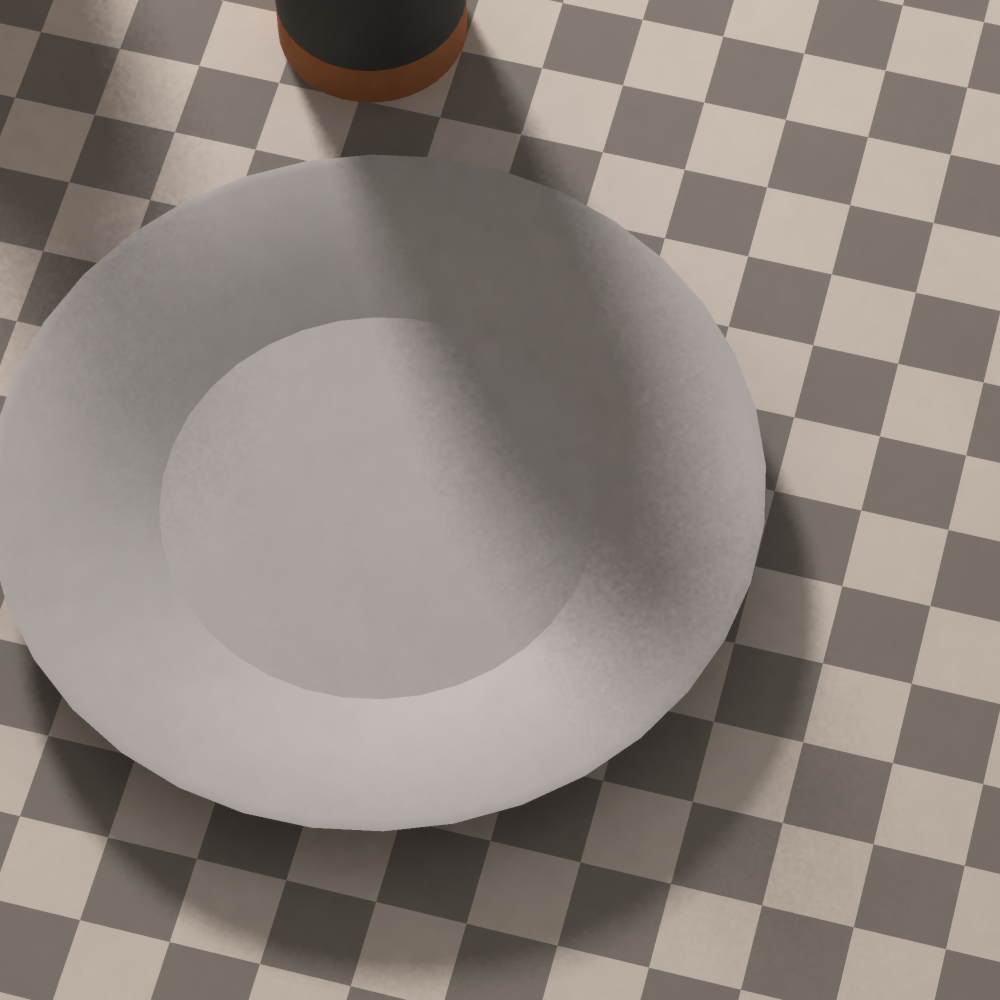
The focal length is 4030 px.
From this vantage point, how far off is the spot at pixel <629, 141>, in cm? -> 110.3 cm.
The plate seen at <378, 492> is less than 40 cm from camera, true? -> No.
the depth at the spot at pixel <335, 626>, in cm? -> 102.5 cm.
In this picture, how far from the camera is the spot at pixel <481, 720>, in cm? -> 100.6 cm.
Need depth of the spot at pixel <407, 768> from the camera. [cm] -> 99.6 cm.
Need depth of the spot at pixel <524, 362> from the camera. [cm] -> 106.4 cm.
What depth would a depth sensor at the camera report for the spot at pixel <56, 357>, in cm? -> 105.1 cm.
